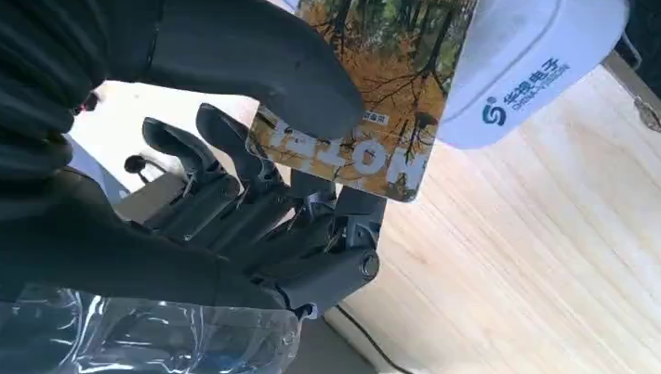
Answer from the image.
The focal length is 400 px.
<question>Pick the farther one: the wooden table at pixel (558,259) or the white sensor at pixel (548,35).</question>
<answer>the wooden table</answer>
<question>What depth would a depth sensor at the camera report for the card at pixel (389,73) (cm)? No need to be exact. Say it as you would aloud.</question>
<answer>twelve centimetres</answer>
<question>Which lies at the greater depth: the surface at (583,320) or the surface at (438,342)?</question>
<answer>the surface at (438,342)</answer>
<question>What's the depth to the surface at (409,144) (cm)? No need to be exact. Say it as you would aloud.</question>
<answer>twelve centimetres</answer>
